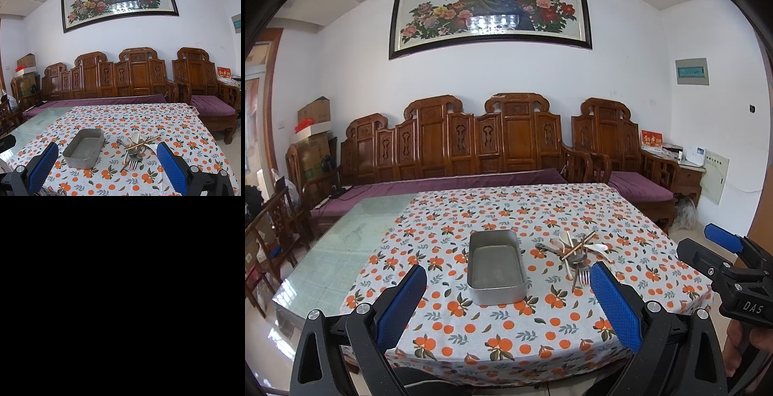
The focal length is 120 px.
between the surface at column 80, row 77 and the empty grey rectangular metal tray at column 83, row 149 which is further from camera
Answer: surface at column 80, row 77
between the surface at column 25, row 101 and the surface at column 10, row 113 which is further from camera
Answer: surface at column 25, row 101
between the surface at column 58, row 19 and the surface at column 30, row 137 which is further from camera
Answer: surface at column 58, row 19
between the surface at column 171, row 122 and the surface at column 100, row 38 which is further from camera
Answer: surface at column 100, row 38
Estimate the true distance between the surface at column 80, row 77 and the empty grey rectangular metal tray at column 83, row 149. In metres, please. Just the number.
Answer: 1.47
